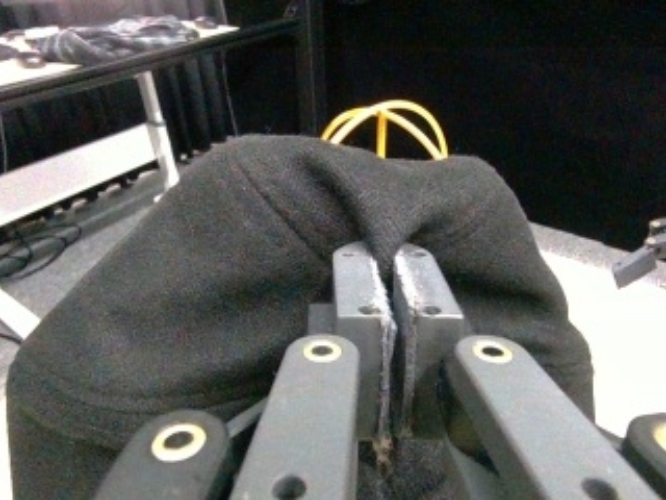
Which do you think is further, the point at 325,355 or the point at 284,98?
the point at 284,98

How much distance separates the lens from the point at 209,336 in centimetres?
11.1

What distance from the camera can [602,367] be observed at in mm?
449

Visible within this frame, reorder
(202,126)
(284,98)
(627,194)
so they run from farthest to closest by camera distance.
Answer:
(202,126), (284,98), (627,194)

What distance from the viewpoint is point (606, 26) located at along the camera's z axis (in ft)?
3.655

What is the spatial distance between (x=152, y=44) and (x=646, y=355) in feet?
4.036

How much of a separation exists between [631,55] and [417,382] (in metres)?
1.367

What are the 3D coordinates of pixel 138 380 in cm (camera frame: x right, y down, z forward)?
(-4.6, 3.0, 10.6)

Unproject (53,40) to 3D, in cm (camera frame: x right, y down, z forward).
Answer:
(-67.8, -50.7, 109.6)

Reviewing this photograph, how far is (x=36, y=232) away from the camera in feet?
6.345

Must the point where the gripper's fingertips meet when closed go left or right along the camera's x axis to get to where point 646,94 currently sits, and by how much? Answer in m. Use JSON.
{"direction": "right", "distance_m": 0.794}

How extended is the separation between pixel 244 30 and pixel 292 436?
58.37 inches

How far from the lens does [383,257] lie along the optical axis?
97 millimetres

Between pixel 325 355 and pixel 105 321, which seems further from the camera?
pixel 105 321

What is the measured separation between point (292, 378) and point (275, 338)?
0.162 feet

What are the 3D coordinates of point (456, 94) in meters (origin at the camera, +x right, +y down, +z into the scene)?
(0.399, -0.499, 1.446)

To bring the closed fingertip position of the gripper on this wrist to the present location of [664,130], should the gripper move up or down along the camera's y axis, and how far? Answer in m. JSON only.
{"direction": "up", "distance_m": 0.321}

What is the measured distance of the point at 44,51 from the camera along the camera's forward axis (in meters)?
1.118

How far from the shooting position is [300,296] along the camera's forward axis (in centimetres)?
11.5

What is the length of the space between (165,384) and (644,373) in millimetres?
492

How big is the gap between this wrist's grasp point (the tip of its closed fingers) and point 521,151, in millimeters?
1479

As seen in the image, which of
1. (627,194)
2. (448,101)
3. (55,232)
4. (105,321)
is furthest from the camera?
(55,232)

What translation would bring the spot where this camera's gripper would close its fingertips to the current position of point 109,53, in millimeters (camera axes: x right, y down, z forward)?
(-553, -484, 981)

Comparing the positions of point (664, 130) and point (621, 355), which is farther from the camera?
point (664, 130)

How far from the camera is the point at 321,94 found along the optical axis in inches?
65.09

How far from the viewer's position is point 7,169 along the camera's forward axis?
1.675 meters

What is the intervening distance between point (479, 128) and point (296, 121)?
66.1cm
